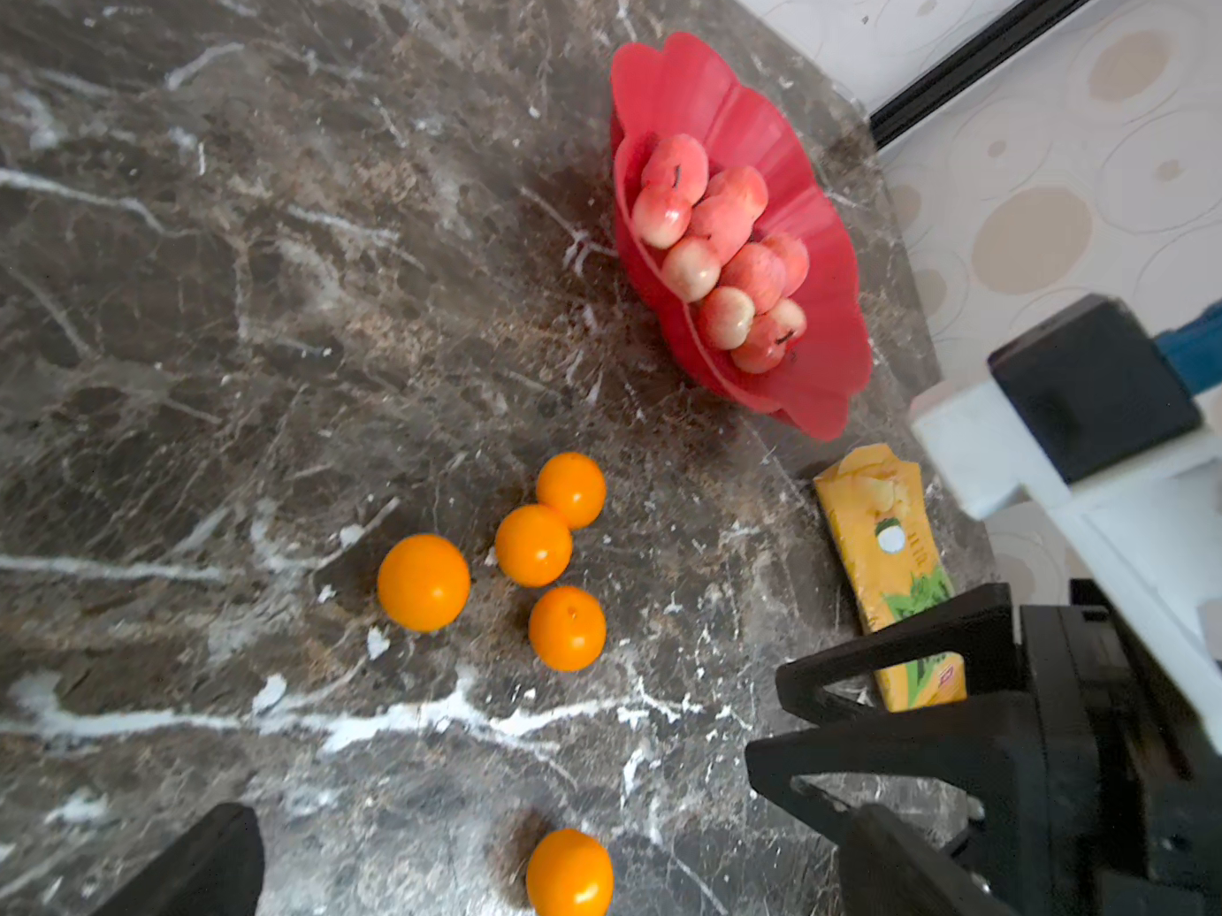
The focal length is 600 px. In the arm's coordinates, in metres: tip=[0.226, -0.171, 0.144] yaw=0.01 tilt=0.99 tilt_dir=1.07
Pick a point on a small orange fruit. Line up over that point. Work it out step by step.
Small orange fruit: pixel (570, 874)
Going straight down, the gripper lands at: (305, 784)
Error right in the image: about 0.092 m
Error up in the image: about -0.031 m
Image right, in the arm's axes = (cos(yaw), sin(yaw)) = (cos(0.01), sin(0.01)) = (1.000, 0.010)
Image up, in the arm's axes = (-sin(yaw), cos(yaw)) = (-0.010, 1.000)
Move = error right * image right + error up * image up = 0.092 * (1.000, 0.010) + (-0.031) * (-0.010, 1.000) = (0.092, -0.030) m
Goal = tip + move = (0.226, -0.171) + (0.092, -0.030) = (0.318, -0.201) m
Length of the move = sqrt(0.092^2 + (-0.030)^2) = 0.097 m
Already lined up (within 0.02 m)? 0.097 >= 0.02, so no
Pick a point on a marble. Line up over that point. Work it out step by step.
Marble: pixel (170, 296)
Going straight down, the gripper lands at: (305, 784)
Error right in the image: about -0.067 m
Error up in the image: about 0.151 m
Image right, in the arm's axes = (cos(yaw), sin(yaw)) = (cos(0.01), sin(0.01)) = (1.000, 0.010)
Image up, in the arm's axes = (-sin(yaw), cos(yaw)) = (-0.010, 1.000)
Move = error right * image right + error up * image up = -0.067 * (1.000, 0.010) + 0.151 * (-0.010, 1.000) = (-0.069, 0.150) m
Goal = tip + move = (0.226, -0.171) + (-0.069, 0.150) = (0.157, -0.021) m
Length of the move = sqrt((-0.069)^2 + 0.150^2) = 0.165 m
Already lined up (within 0.02 m)? 0.165 >= 0.02, so no
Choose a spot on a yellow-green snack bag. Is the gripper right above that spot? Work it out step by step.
Yellow-green snack bag: pixel (871, 488)
Going straight down, the gripper lands at: (305, 784)
Error right in the image: about 0.380 m
Error up in the image: about 0.175 m
Image right, in the arm's axes = (cos(yaw), sin(yaw)) = (cos(0.01), sin(0.01)) = (1.000, 0.010)
Image up, in the arm's axes = (-sin(yaw), cos(yaw)) = (-0.010, 1.000)
Move = error right * image right + error up * image up = 0.380 * (1.000, 0.010) + 0.175 * (-0.010, 1.000) = (0.378, 0.179) m
Goal = tip + move = (0.226, -0.171) + (0.378, 0.179) = (0.604, 0.008) m
Length of the move = sqrt(0.378^2 + 0.179^2) = 0.418 m
Lined up (within 0.02 m)? 0.418 >= 0.02, so no
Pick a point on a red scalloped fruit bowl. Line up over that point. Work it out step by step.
Red scalloped fruit bowl: pixel (676, 90)
Going straight down, the gripper lands at: (305, 784)
Error right in the image: about 0.168 m
Error up in the image: about 0.379 m
Image right, in the arm's axes = (cos(yaw), sin(yaw)) = (cos(0.01), sin(0.01)) = (1.000, 0.010)
Image up, in the arm's axes = (-sin(yaw), cos(yaw)) = (-0.010, 1.000)
Move = error right * image right + error up * image up = 0.168 * (1.000, 0.010) + 0.379 * (-0.010, 1.000) = (0.164, 0.381) m
Goal = tip + move = (0.226, -0.171) + (0.164, 0.381) = (0.390, 0.210) m
Length of the move = sqrt(0.164^2 + 0.381^2) = 0.415 m
Already lined up (within 0.02 m)? 0.415 >= 0.02, so no
